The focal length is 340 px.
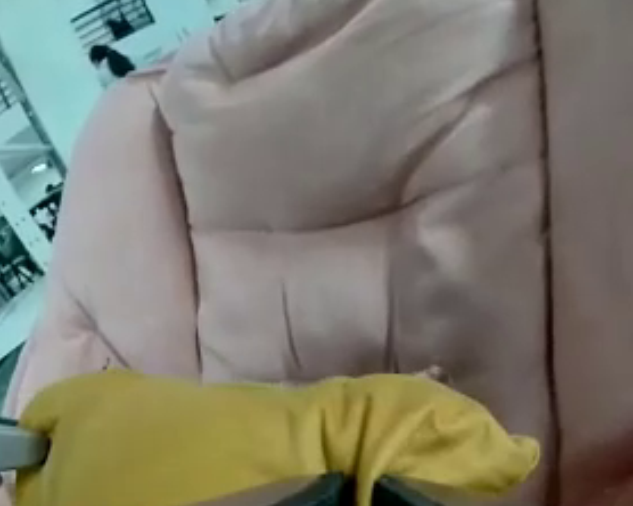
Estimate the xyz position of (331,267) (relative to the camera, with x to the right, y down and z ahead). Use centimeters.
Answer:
(1.2, 1.2, 27.7)

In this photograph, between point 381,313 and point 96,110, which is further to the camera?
point 96,110

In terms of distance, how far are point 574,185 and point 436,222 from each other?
0.289 feet

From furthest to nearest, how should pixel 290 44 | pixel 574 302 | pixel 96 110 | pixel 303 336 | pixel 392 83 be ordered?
pixel 96 110, pixel 303 336, pixel 290 44, pixel 392 83, pixel 574 302

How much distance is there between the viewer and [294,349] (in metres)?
0.30

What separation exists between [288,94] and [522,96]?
0.16 m

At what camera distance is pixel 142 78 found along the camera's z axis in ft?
1.28

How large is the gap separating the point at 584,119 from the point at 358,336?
0.21 metres

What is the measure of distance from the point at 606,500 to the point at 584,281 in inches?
4.68

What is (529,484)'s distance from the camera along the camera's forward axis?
0.511ft

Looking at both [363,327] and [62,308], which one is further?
[62,308]

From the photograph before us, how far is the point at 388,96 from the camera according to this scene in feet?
0.70

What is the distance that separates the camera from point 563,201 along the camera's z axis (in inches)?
6.32

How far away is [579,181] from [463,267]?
8.5cm

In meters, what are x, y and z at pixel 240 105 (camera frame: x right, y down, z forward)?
(-0.063, -0.120, 0.275)

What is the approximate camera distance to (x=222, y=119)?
28.9 centimetres

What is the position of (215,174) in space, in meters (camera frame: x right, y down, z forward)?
(-0.092, -0.072, 0.313)

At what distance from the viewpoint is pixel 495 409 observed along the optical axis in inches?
7.13

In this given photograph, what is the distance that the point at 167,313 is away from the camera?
349 mm

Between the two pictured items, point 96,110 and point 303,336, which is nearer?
point 303,336

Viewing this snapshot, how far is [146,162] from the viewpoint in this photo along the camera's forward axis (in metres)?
0.36

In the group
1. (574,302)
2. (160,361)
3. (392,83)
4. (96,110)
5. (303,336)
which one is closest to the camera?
(574,302)

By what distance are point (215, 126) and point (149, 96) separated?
0.15 meters
